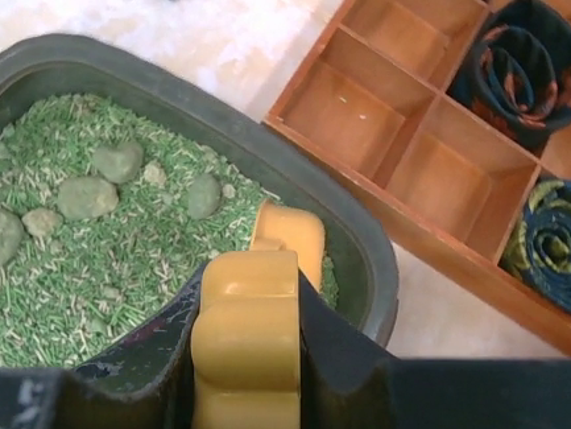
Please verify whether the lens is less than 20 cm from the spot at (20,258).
nope
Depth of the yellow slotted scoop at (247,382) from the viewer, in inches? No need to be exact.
around 3 in
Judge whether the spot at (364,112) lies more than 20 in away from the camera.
nope
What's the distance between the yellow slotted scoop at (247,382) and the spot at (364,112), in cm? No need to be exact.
around 32 cm
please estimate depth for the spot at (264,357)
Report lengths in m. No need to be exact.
around 0.08 m
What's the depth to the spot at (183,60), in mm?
around 357 mm
